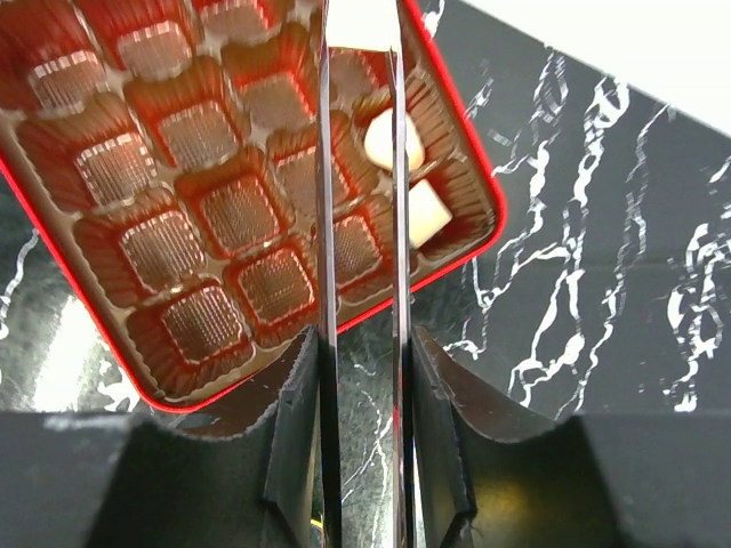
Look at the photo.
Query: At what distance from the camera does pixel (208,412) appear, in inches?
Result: 3.2 in or so.
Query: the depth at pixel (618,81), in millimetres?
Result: Approximately 301 mm.
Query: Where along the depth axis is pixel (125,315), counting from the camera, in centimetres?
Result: Roughly 18.1 cm.
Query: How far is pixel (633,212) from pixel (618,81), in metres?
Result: About 0.090 m, straight-line.
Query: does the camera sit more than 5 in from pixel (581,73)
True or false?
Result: true
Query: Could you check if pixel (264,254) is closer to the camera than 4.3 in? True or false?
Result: false
